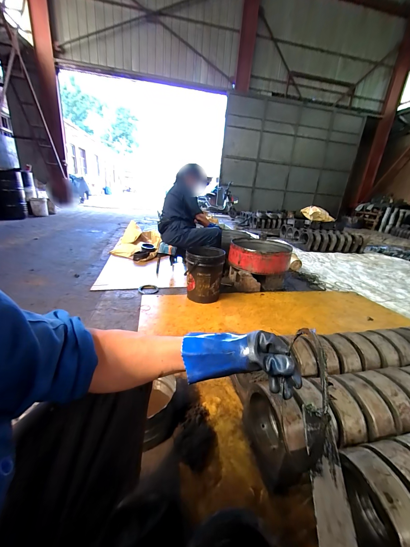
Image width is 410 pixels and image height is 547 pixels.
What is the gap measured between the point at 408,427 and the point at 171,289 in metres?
1.638

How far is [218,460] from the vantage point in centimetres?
72.9

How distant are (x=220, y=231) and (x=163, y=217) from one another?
62.4 centimetres

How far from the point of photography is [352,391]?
29.28 inches

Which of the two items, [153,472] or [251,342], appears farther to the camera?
[153,472]

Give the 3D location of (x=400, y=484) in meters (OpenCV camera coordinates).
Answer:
(0.439, 0.474, 0.501)

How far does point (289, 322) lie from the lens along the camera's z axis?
5.179ft

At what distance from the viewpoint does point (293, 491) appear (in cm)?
67.4

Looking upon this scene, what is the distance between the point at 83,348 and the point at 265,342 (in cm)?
29.8

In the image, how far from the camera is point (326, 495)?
0.219 m

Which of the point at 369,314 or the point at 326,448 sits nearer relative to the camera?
the point at 326,448

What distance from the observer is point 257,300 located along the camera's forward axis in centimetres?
188.7

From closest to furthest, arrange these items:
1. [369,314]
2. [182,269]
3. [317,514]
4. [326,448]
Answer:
[317,514] → [326,448] → [369,314] → [182,269]

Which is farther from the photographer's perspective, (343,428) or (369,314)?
(369,314)

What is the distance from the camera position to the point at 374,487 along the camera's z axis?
1.605 ft

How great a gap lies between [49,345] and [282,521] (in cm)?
80.8

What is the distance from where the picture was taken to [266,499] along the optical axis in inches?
25.60

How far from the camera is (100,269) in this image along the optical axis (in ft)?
7.980

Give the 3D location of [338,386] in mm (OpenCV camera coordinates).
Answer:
(449, 381, 748)

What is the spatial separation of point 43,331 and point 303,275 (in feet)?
9.132

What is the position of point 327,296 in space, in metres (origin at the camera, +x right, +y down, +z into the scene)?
(1.159, 0.219, 2.107)

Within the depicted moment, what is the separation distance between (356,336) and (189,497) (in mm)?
933

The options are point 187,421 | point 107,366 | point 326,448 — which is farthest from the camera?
point 187,421
